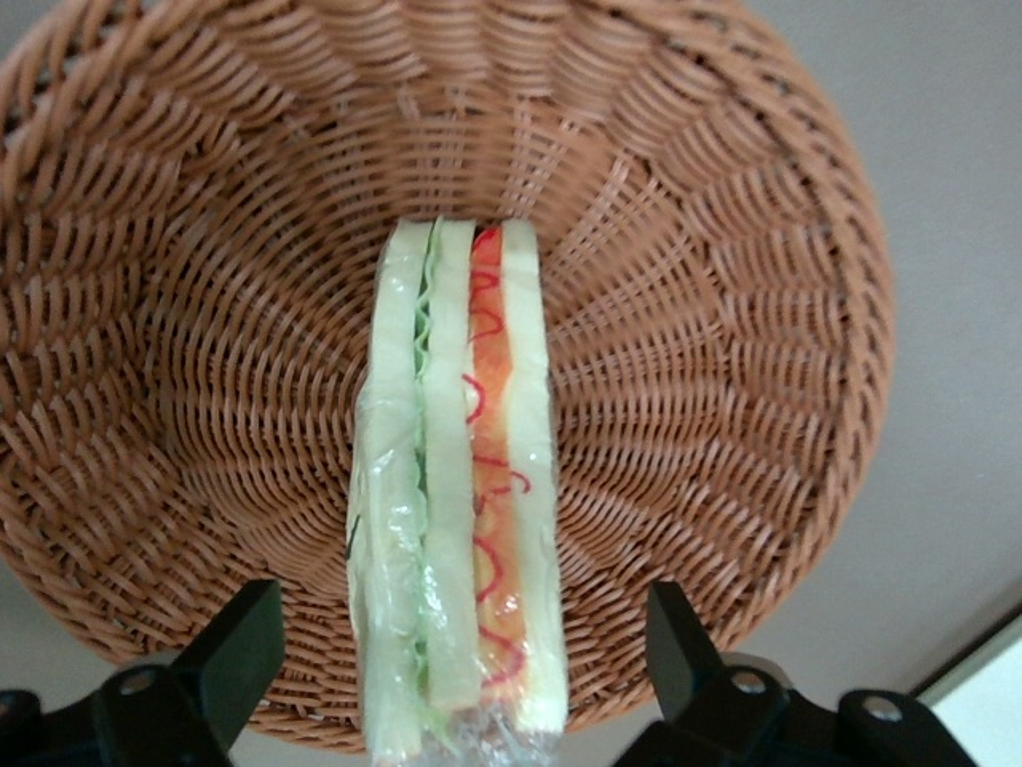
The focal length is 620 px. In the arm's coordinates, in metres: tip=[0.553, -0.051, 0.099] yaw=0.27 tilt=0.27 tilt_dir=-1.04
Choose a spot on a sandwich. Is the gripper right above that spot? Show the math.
Sandwich: at (460, 528)
Where the gripper would land: (469, 590)
Gap right in the image ≈ -0.002 m
Gap up in the image ≈ 0.020 m
Image right, in the arm's axes = (cos(yaw), sin(yaw)) = (cos(0.27), sin(0.27)) = (0.964, 0.267)
Image up, in the arm's axes = (-sin(yaw), cos(yaw)) = (-0.267, 0.964)
Move = gap right * image right + gap up * image up = -0.002 * (0.964, 0.267) + 0.020 * (-0.267, 0.964) = (-0.007, 0.019) m
Goal = tip + move = (0.553, -0.051) + (-0.007, 0.019) = (0.546, -0.032) m
Length of the move = sqrt((-0.007)^2 + 0.019^2) = 0.02025 m
Lined up (within 0.02 m)? 0.02025 >= 0.02, so no
